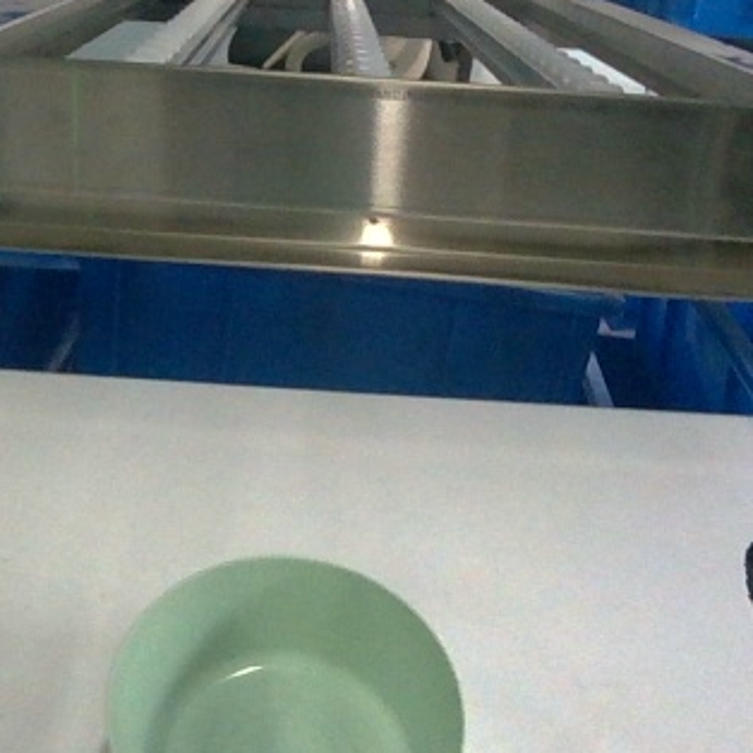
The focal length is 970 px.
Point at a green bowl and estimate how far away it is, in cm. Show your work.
Location: (284, 703)
Edge pixels: (106, 697), (459, 697)
Size in the image = 459 - 106 = 353 px
Real size ≈ 12.3 cm
Distance = focal length * real size / size in the image = 970 * 12.3 / 353 = 33.8 cm
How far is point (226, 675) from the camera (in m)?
0.373
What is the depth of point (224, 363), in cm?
83.5
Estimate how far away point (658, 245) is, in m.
0.495
